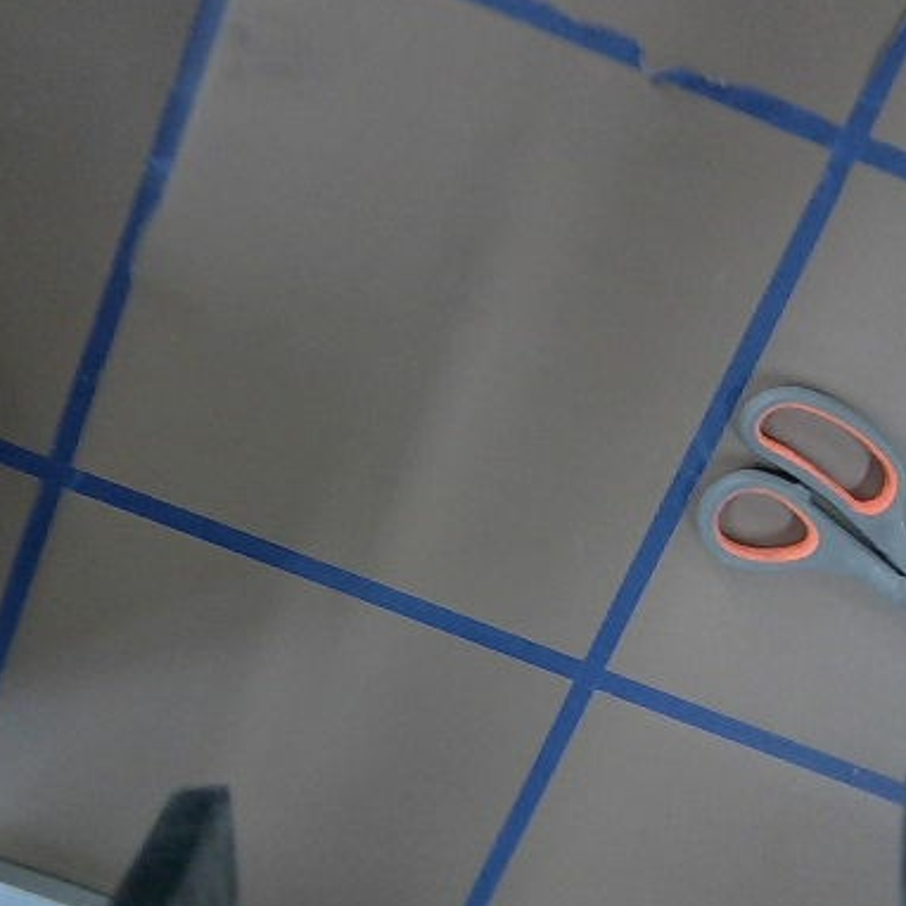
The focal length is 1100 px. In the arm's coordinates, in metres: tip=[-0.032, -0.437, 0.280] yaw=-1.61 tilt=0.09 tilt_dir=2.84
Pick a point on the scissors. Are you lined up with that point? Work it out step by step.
Scissors: at (850, 532)
Where the gripper would land: (532, 417)
Error right in the picture ≈ 0.129 m
Error up in the picture ≈ -0.051 m
Picture right, in the arm's axes = (cos(yaw), sin(yaw)) = (cos(-1.61), sin(-1.61)) = (-0.039, -0.999)
Picture up, in the arm's axes = (-sin(yaw), cos(yaw)) = (0.999, -0.039)
Move = error right × picture right + error up × picture up = 0.129 × (-0.039, -0.999) + (-0.051) × (0.999, -0.039) = (-0.056, -0.127) m
New position = tip + move = (-0.032, -0.437) + (-0.056, -0.127) = (-0.088, -0.564) m
Distance to move = √((-0.056)² + (-0.127)²) = 0.139 m
Lined up (within 0.02 m)? 0.139 ≥ 0.02, so no
